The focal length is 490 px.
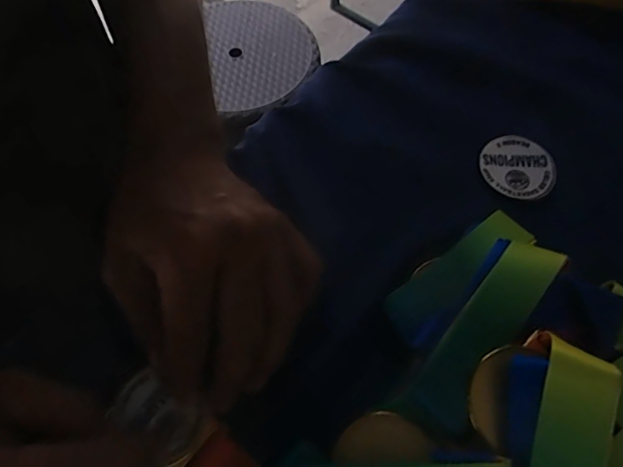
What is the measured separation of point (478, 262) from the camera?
0.843 feet

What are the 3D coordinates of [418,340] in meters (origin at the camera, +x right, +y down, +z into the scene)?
(0.054, 0.054, 0.247)

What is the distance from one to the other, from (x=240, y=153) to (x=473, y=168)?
15.1cm

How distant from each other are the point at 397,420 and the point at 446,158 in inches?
6.57

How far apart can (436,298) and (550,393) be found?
0.225ft

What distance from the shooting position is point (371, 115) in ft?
1.081

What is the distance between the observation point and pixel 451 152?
317 mm

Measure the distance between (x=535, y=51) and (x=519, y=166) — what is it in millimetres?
103

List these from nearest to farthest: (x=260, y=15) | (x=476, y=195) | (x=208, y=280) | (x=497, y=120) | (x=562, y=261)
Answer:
(x=208, y=280) < (x=562, y=261) < (x=476, y=195) < (x=497, y=120) < (x=260, y=15)

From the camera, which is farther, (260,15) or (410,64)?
(260,15)

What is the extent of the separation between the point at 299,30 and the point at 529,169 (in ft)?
2.321

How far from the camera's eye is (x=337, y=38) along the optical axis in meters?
1.661

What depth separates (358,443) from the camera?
22.9 centimetres

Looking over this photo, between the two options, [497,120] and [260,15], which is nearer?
[497,120]

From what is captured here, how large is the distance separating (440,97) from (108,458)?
0.938ft

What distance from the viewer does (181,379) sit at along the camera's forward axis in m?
0.236

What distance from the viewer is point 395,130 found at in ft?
1.067

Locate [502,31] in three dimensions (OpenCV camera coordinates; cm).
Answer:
(14.2, -15.1, 35.6)

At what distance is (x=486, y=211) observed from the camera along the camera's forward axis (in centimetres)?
29.2

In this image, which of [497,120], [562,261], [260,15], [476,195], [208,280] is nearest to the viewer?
[208,280]

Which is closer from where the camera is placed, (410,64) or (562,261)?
(562,261)

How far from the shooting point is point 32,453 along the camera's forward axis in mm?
192

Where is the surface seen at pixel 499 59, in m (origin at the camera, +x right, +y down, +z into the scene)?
(0.137, -0.127, 0.348)
